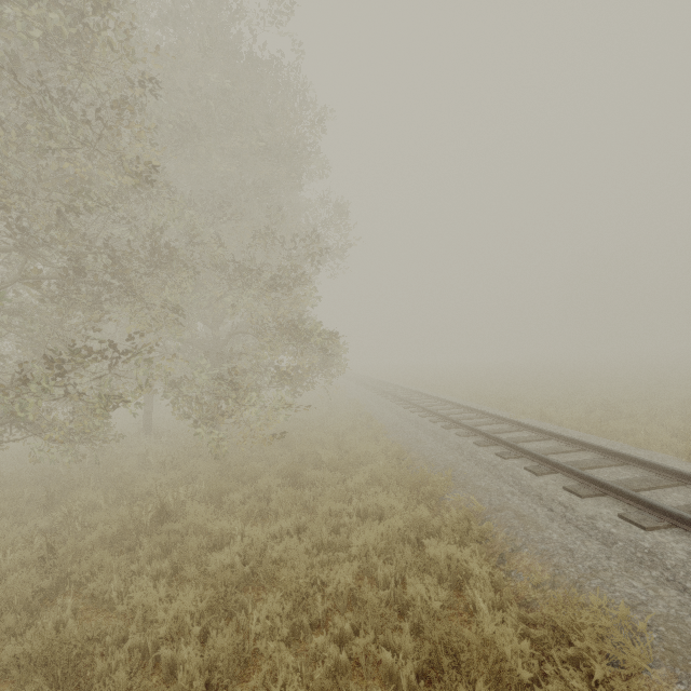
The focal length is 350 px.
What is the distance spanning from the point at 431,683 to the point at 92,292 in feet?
31.1

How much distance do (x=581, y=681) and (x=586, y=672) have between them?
0.25 meters

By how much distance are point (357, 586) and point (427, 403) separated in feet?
40.0

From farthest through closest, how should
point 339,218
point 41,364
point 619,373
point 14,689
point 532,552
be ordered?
point 619,373
point 339,218
point 41,364
point 532,552
point 14,689

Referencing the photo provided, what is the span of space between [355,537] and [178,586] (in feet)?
8.71

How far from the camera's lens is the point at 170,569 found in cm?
531

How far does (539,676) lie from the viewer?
330 centimetres

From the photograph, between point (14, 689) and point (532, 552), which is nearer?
point (14, 689)

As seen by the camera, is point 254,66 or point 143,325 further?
point 254,66

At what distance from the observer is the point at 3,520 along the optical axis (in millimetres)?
6707

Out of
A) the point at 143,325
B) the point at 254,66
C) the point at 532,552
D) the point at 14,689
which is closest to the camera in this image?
the point at 14,689

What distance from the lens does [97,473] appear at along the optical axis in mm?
10148

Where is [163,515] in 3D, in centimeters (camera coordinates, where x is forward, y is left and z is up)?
(668, 352, -329)

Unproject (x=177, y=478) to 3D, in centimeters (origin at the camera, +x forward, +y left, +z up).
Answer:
(877, 426, -338)

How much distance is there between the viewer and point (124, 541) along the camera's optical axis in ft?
20.3

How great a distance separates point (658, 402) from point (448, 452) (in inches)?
464

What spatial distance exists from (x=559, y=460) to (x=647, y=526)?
2980 millimetres

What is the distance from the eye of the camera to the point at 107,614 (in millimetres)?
4746

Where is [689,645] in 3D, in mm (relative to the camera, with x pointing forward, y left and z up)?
(3117, -3103, -2703)

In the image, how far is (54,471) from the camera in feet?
32.1

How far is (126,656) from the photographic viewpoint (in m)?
3.64

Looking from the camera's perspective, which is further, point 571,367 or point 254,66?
point 571,367
